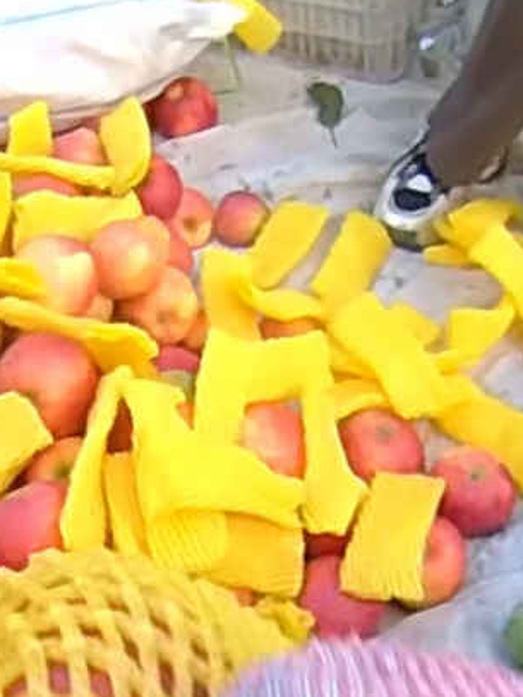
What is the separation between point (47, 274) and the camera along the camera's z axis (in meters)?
1.08

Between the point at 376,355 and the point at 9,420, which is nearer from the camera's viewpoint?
the point at 9,420

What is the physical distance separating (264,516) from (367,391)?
0.646 ft

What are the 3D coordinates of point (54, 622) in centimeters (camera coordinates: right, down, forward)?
(-4.1, 5.4, 23.4)

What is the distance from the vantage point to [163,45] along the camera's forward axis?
1354 mm

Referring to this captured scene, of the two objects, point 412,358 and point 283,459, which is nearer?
point 283,459

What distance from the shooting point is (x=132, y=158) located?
130.2 centimetres

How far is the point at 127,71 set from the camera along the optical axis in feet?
4.45

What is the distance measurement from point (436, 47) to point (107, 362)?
3.030ft

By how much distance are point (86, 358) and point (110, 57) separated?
48.7 centimetres

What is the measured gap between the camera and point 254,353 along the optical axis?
104.1cm

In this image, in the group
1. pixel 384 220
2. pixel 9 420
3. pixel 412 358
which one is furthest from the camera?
pixel 384 220

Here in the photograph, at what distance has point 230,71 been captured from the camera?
4.911 ft

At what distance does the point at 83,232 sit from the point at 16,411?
0.24 meters

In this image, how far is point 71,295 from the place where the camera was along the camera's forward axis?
1064 millimetres

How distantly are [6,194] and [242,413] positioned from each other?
0.29 meters

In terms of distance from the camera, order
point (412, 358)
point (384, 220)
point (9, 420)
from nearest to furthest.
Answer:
point (9, 420), point (412, 358), point (384, 220)

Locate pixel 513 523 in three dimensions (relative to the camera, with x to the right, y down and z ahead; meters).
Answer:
(0.232, 0.161, 1.086)

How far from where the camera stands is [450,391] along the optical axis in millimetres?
1106

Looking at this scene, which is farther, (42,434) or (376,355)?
(376,355)

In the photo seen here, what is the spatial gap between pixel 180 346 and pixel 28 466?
27.9cm

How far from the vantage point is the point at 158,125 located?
1511 mm

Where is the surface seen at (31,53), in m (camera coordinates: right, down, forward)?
(-0.258, -0.331, 1.300)
